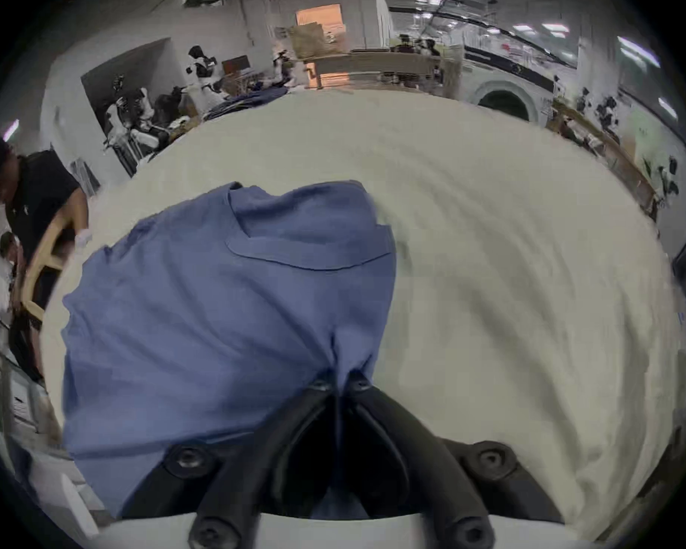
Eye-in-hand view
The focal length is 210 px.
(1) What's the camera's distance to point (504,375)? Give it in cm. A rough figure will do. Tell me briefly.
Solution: In camera coordinates, point (504,375) has a depth of 9 cm.
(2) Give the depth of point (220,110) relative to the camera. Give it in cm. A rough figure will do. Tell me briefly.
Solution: The distance between the lens and point (220,110) is 51 cm.
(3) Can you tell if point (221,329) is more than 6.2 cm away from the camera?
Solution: yes
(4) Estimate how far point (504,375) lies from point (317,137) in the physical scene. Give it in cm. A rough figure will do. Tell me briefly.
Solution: Measured point to point, point (317,137) and point (504,375) are 34 cm apart.
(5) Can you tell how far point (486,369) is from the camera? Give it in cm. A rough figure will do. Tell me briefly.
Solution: In this image, the depth of point (486,369) is roughly 10 cm.
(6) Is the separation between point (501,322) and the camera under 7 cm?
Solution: no
